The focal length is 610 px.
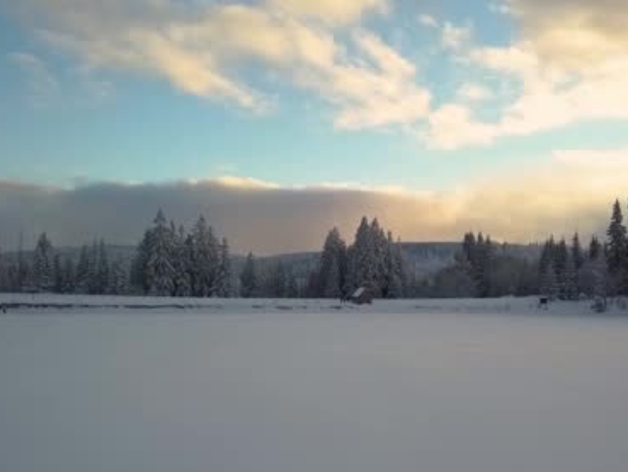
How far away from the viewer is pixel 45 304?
6613 centimetres

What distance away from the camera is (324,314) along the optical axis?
63980 millimetres

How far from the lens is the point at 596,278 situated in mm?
77299

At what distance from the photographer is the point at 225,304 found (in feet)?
258

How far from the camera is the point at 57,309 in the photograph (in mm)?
67120

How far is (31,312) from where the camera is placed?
63.6 meters

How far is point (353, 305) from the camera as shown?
7905 cm

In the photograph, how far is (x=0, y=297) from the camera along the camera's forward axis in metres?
74.0

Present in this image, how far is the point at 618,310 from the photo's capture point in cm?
7257
